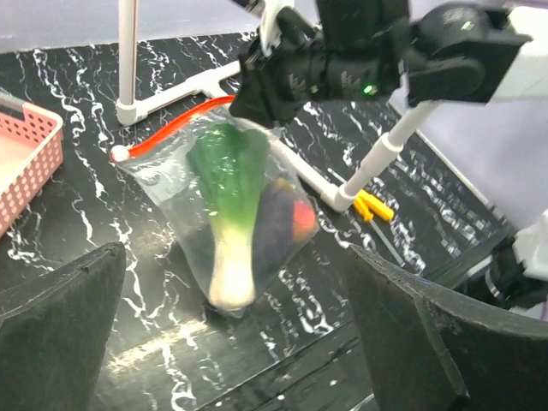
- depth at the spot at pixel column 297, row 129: 777 millimeters
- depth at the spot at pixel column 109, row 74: 695 millimeters
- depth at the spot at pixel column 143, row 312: 468 millimeters
